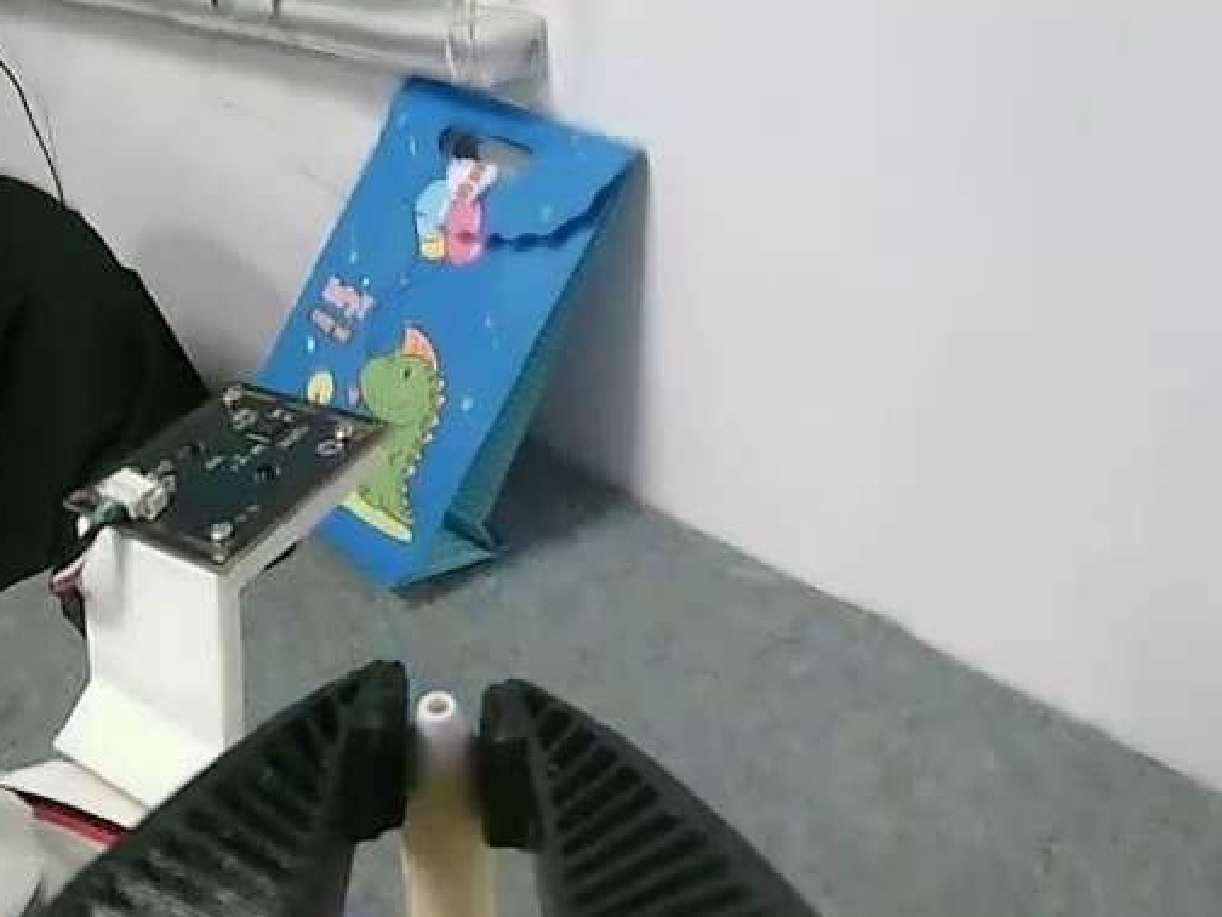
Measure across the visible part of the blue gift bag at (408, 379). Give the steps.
Physical size ≈ 27.7 cm
Endpoints: (344, 549), (515, 103)
Apparent size = sqrt((515 - 344)^2 + (549 - 103)^2) = 478 px
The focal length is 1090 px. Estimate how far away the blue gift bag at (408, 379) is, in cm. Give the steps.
Distance from the camera = focal length * physical size / apparent size = 1090 * 27.7 / 478 = 63.2 cm
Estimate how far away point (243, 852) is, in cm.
9.4
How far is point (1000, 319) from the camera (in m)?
0.462
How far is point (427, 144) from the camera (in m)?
0.673
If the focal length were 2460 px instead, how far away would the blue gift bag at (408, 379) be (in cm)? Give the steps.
Distance from the camera = focal length * physical size / apparent size = 2460 * 27.7 / 478 = 142.6 cm
